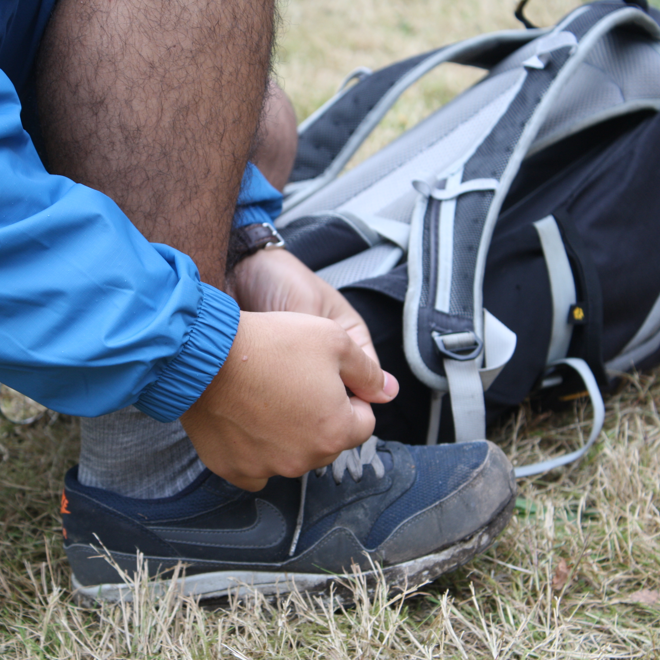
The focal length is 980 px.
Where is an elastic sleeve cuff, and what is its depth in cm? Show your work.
Pixel: (194, 358)
Opposite edges: (156, 418), (231, 298)
Span in the image = √((231 - 156)² + (418 - 298)²) = 142 px
Actual span ≈ 7.7 cm
Depth = focal length · actual span / span in the image = 980 · 7.7 / 142 = 53.1 cm
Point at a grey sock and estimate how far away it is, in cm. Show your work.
Pixel: (137, 455)
Opposite edges: (82, 445), (204, 467)
Span in the image = √((204 - 82)² + (467 - 445)²) = 124 px
Actual span ≈ 8.6 cm
Depth = focal length · actual span / span in the image = 980 · 8.6 / 124 = 68.0 cm
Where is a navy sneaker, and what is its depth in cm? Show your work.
Pixel: (299, 524)
Opposite edges: (65, 552), (513, 497)
Span in the image = √((513 - 65)² + (552 - 497)²) = 451 px
Actual span ≈ 31.1 cm
Depth = focal length · actual span / span in the image = 980 · 31.1 / 451 = 67.6 cm
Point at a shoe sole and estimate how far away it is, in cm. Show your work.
Pixel: (307, 582)
Opposite edges: (78, 603), (503, 528)
Span in the image = √((503 - 78)² + (603 - 528)²) = 432 px
Actual span ≈ 29.8 cm
Depth = focal length · actual span / span in the image = 980 · 29.8 / 432 = 67.6 cm
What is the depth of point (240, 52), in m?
0.573
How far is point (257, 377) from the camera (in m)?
0.556
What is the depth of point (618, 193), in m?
0.814
